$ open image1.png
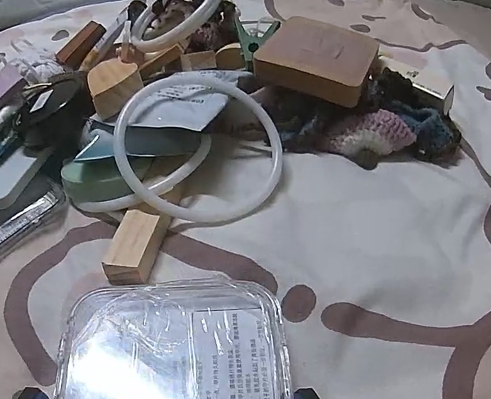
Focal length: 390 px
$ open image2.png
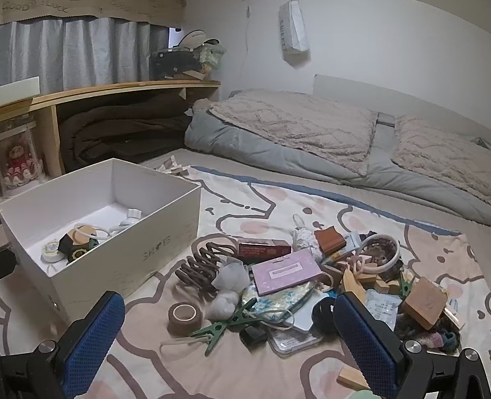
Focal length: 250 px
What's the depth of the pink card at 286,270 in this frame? 34.8 cm
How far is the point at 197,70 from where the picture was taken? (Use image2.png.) 118.5 cm
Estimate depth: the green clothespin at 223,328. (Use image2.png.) 27.6 cm
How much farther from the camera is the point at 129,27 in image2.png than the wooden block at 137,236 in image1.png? 81.7 cm
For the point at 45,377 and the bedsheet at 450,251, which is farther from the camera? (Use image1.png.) the bedsheet at 450,251
